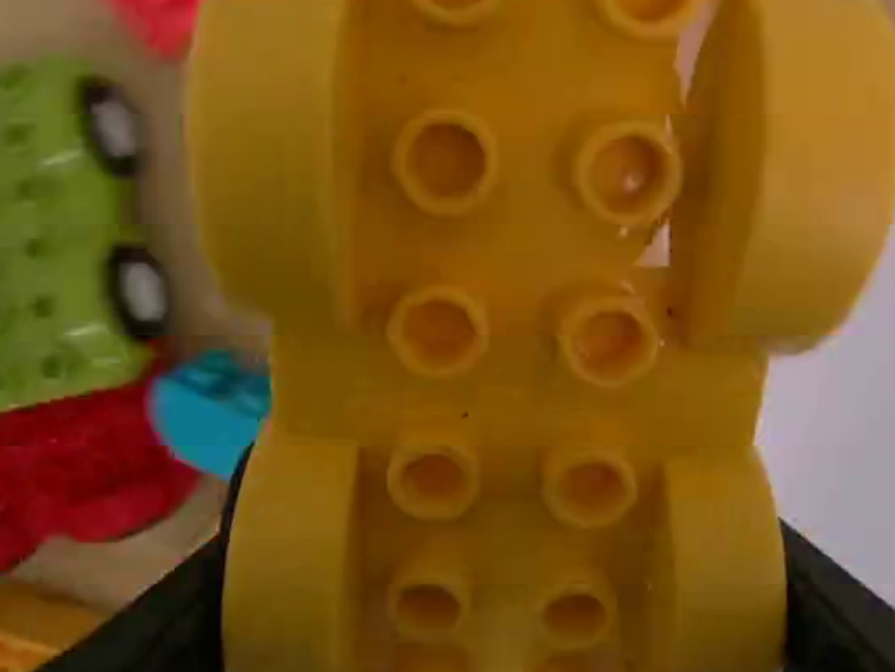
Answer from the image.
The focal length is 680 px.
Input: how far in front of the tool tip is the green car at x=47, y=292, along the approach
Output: Close to 8.3 centimetres.
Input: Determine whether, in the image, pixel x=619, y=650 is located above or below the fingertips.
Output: Pixel x=619, y=650 appears below the fingertips in the image.
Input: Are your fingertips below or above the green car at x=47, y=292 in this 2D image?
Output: In the 2D image, the fingertips are below the green car at x=47, y=292.
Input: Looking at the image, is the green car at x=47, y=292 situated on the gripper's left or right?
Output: Left, no doubt.
